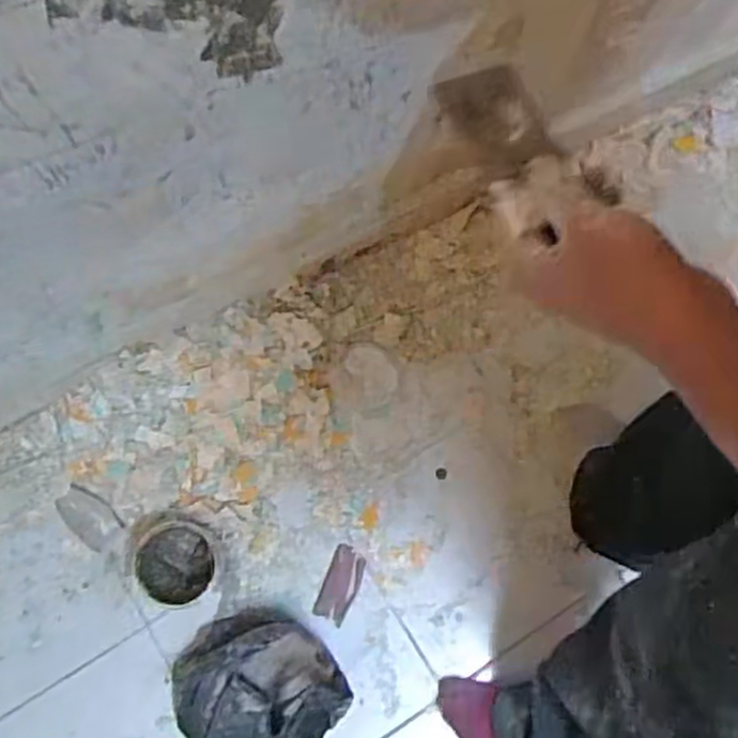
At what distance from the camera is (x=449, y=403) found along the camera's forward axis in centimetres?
117.8

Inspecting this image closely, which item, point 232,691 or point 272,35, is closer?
point 272,35

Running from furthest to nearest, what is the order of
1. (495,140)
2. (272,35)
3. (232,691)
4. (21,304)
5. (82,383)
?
(82,383) → (232,691) → (21,304) → (272,35) → (495,140)

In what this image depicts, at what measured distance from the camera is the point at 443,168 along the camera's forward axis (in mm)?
1106

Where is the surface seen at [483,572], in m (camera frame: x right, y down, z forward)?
(0.162, 0.287, 1.114)

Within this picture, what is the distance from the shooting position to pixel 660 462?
1.117 metres

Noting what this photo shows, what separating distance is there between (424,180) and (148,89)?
0.524 meters

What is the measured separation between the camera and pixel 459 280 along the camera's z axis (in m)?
1.210

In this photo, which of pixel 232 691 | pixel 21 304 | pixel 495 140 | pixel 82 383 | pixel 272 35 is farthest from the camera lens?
pixel 82 383

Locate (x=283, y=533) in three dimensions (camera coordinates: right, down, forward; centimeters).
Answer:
(-12.0, 23.2, 111.7)

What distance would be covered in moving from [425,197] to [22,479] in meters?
0.710

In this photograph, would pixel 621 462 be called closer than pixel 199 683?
No

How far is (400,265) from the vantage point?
1209 millimetres

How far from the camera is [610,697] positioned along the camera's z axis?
2.732 ft

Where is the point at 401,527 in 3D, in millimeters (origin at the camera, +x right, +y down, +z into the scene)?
(47, 228, 1132)

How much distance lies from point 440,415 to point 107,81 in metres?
0.687

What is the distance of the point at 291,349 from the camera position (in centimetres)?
112.8

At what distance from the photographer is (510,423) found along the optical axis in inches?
46.02

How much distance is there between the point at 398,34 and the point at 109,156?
30.8 cm

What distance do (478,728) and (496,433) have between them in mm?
401

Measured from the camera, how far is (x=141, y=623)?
42.67 inches

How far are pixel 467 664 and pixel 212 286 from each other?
626 mm

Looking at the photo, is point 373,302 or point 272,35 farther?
point 373,302
